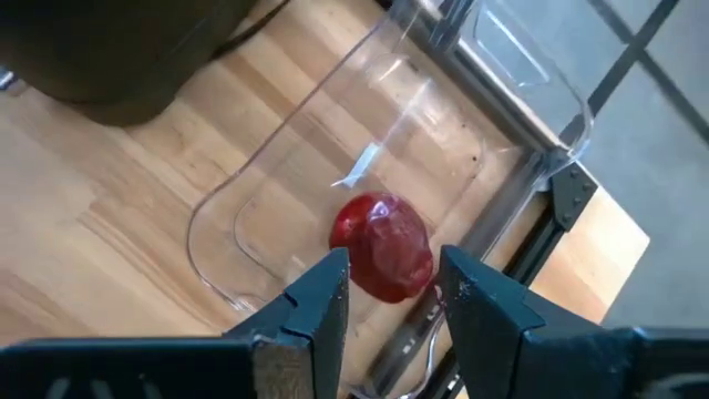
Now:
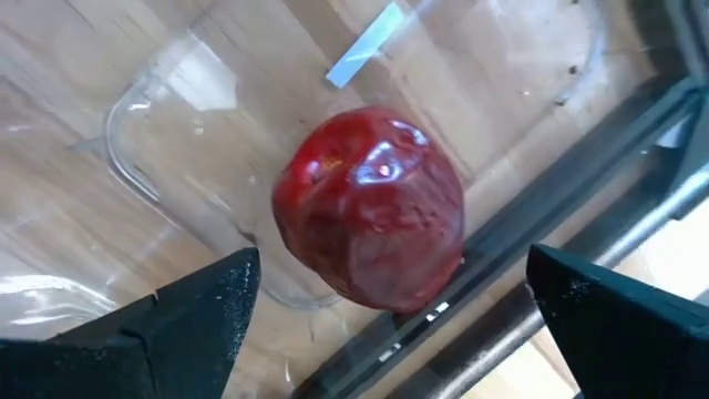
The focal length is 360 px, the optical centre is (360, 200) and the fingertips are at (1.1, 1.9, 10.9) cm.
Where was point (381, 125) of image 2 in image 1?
[377, 195]
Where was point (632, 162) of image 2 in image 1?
[527, 201]
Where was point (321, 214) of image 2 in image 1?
[357, 238]
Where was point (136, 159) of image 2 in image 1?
[248, 240]
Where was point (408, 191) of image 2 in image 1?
[393, 219]
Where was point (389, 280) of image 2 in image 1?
[394, 265]
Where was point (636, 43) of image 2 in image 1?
[509, 143]
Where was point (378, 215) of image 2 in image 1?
[382, 231]
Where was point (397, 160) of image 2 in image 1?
[386, 207]
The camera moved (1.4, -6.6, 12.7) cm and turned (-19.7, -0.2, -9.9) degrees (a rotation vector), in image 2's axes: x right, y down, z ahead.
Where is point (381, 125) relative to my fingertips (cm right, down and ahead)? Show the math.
Same point in image 1: (377, 195)
Lens distortion: small
Without the rotation = (377, 195) rotated by (19.7, 0.2, 9.9) degrees = (391, 70)
Shift in y = 70 - 125 = -55 px
Pixels from centre = 70 - 200 = -130 px
Depth = (focal length · move down - pixels from centre · move ahead) / shift = (360 · (-6.6) - (-130) · 12.7) / (-55) = (-2376 - (-1651)) / (-55) = -725 / (-55) = 13.2 cm
Right of the camera = (x - centre x) · depth / focal length = (381 - 360) · 13.2 / 360 = 0.8 cm
Down from the camera = (y - centre y) · depth / focal length = (125 - 200) · 13.2 / 360 = -2.8 cm
From the fingertips = (right, down, depth) - fingertips = (0.8, -2.8, 13.2) - (1.1, 1.9, 10.9) = (-0.3, -4.7, 2.3) cm
Between the fingers? no
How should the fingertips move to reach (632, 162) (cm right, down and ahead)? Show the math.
Same point in image 1: (527, 201)
Lens distortion: small
Without the rotation = (527, 201) rotated by (19.7, 0.2, 9.9) degrees = (545, 104)
Shift in x = 545 - 632 = -87 px
Pixels from centre = 545 - 360 = 185 px
Depth = (focal length · move right - pixels from centre · move ahead) / shift = (360 · 1.4 - 185 · 12.7) / (-87) = (504 - 2349.5) / (-87) = -1845.5 / (-87) = 21.2 cm
Right of the camera = (x - centre x) · depth / focal length = (632 - 360) · 21.2 / 360 = 16.0 cm
Down from the camera = (y - centre y) · depth / focal length = (162 - 200) · 21.2 / 360 = -2.2 cm
From the fingertips = (right, down, depth) - fingertips = (16.0, -2.2, 21.2) - (1.1, 1.9, 10.9) = (14.9, -4.1, 10.3) cm
Between the fingers? no
